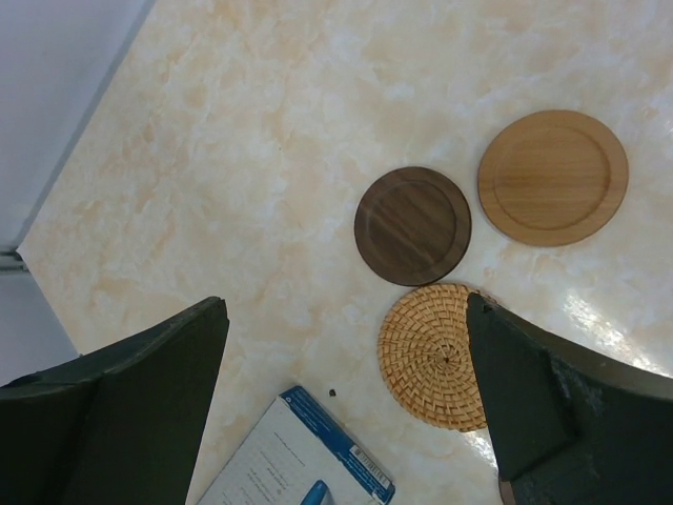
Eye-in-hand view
- what is distance of the light wooden coaster at pixel (552, 177) to the camera
Reply in plain English.
- Estimated at 0.272 m.
- Report the depth value at the dark brown wooden coaster at pixel (412, 225). Reply in plain English.
- Approximately 0.311 m.
- How far is the woven tan round coaster at pixel (436, 356) from where the picture was taken? Reply in plain English.
- Roughly 0.302 m.
- Relative to the camera, is the spot at pixel (113, 174) nearer than the spot at pixel (573, 406)? Write 1 for yes and 0 for no.
- 0
